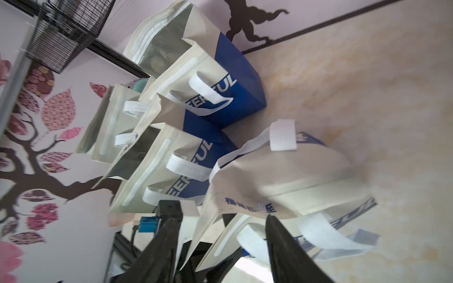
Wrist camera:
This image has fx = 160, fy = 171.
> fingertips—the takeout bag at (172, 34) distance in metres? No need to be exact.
Approx. 0.35 m
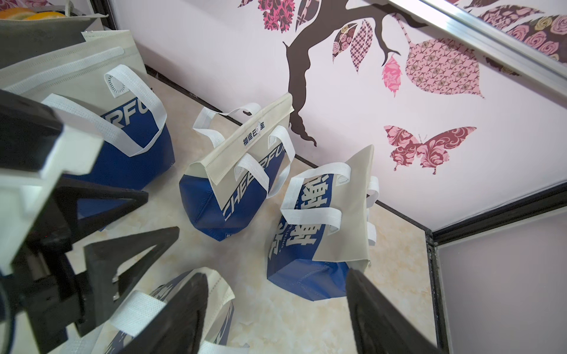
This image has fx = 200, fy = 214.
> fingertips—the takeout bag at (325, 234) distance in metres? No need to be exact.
Approx. 0.22 m
